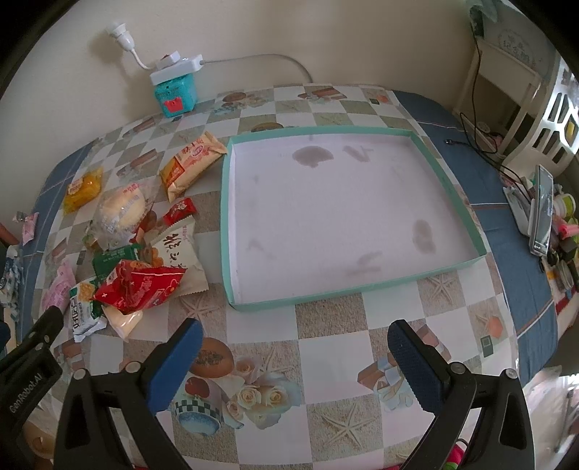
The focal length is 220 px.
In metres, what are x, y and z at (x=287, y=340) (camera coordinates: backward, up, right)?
(-0.192, -0.078, -0.005)

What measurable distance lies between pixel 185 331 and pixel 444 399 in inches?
4.21

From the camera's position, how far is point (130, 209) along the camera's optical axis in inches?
7.70

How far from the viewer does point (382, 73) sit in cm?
39.2

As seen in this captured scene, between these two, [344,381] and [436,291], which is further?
[436,291]

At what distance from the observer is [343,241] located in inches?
9.14

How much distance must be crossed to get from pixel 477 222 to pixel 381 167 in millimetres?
172

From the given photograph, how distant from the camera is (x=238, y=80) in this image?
388 mm

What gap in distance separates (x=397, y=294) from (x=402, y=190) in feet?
0.47

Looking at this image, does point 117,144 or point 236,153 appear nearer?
point 236,153

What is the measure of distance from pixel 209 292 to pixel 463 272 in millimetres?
295

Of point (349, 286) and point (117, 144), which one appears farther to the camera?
point (117, 144)

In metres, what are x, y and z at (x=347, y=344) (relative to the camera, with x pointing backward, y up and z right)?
(-0.189, -0.082, 0.049)

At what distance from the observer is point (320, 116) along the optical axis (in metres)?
0.34

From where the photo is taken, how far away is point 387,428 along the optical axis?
14.5 centimetres

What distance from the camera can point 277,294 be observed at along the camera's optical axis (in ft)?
0.69

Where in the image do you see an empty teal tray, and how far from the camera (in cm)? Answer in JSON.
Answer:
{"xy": [227, 224], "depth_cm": 22.1}

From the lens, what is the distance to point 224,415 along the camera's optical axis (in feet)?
0.52
